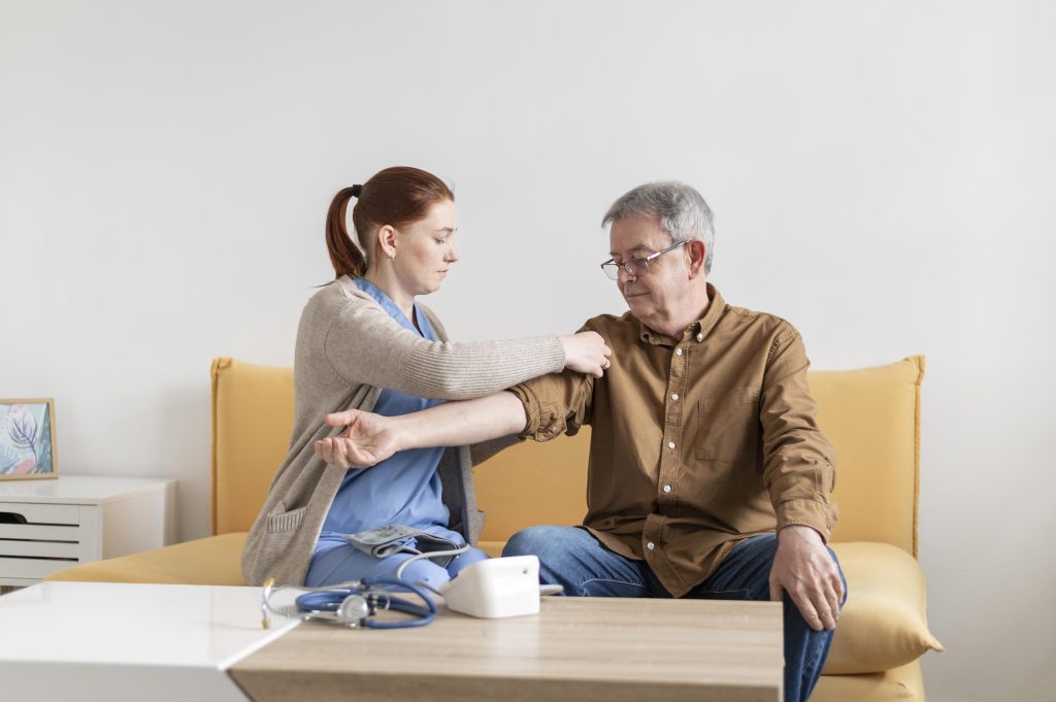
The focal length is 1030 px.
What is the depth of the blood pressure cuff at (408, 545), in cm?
175.2
